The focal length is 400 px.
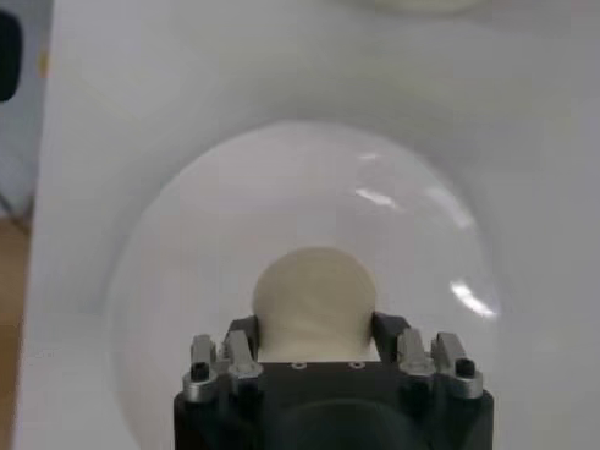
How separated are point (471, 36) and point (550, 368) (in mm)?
325

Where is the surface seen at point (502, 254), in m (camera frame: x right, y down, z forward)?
(0.189, 0.028, 0.373)

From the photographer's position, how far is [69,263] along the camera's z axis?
29.5 cm

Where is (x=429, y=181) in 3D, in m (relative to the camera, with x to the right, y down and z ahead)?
(0.106, -0.035, 0.330)

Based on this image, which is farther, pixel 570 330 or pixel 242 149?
pixel 570 330

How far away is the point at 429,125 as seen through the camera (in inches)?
14.23

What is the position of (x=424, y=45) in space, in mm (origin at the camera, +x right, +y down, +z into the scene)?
(112, -161, 363)

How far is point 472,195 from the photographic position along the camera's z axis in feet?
1.209

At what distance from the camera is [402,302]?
1.131 ft

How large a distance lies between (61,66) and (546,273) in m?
0.455

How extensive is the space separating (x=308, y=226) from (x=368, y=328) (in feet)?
0.403

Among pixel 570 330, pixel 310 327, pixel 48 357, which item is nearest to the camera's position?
pixel 310 327

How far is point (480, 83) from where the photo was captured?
1.228ft

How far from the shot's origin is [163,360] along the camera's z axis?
302 mm

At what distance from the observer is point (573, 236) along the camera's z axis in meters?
0.392

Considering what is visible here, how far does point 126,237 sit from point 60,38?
0.156 metres

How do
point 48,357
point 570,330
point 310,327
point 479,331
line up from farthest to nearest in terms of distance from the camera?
point 570,330
point 479,331
point 48,357
point 310,327

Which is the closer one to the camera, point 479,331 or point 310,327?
point 310,327

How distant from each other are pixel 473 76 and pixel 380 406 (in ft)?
1.107

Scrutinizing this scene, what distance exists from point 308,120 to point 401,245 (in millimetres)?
131

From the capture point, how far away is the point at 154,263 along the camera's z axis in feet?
0.974

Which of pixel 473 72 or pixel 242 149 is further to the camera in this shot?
pixel 473 72

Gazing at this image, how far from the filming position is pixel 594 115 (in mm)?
400
